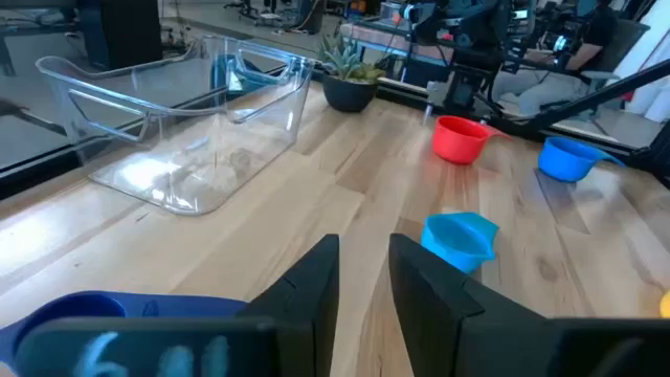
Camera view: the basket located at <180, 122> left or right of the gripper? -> left
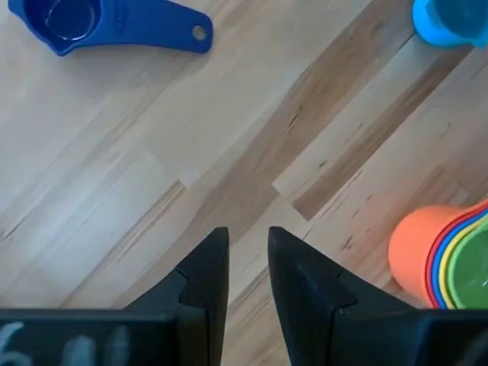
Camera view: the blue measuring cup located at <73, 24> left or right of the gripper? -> left
